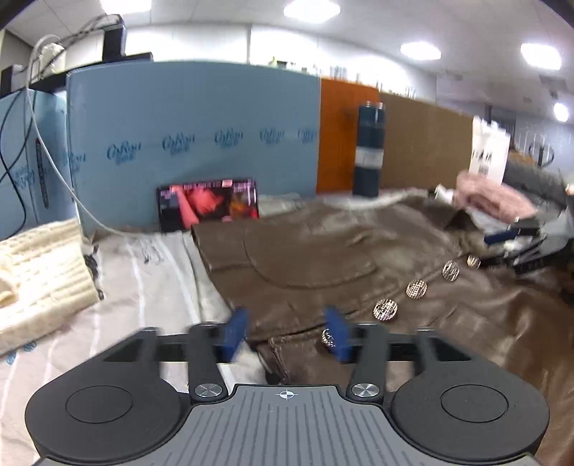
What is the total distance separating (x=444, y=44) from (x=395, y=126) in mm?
4201

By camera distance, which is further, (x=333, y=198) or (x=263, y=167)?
(x=333, y=198)

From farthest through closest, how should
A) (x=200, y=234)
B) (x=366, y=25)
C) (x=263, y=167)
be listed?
(x=366, y=25)
(x=263, y=167)
(x=200, y=234)

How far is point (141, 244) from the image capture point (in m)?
0.316

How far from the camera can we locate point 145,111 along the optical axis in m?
0.309

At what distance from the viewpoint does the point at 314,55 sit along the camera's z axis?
11.772 feet

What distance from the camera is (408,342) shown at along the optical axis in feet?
0.276

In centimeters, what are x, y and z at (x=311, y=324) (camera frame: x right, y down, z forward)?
(1.8, 6.3, 21.0)

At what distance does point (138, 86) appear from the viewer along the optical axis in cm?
28.5

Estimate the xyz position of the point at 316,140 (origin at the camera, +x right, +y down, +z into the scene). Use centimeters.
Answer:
(5.6, -22.2, 52.9)

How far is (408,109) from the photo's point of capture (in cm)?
61.8

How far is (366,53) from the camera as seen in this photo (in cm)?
386.5

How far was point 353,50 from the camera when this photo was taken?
376.1 centimetres

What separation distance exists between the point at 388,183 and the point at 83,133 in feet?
2.318

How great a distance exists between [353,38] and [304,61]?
3.408 feet

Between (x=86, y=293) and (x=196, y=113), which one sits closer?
(x=86, y=293)

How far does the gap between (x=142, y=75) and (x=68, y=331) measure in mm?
340

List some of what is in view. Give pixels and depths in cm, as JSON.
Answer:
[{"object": "phone", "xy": [208, 208], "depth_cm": 39.8}, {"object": "striped sheet", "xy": [143, 287], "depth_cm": 24.1}, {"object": "brown leather jacket", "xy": [323, 258], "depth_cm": 30.1}]
